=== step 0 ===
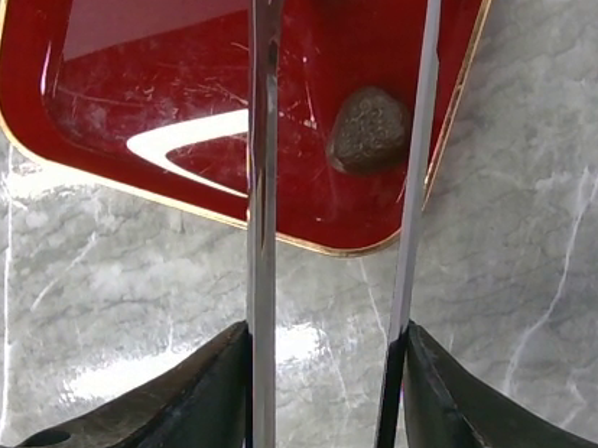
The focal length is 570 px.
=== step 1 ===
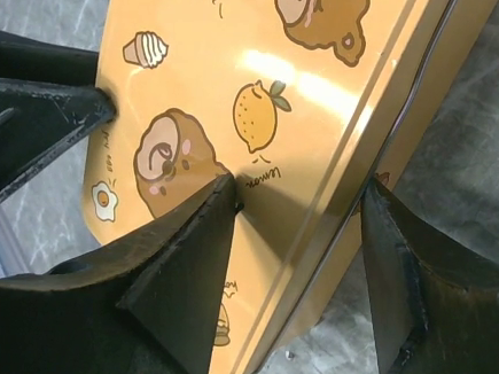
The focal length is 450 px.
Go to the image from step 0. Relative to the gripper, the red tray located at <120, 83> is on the left.
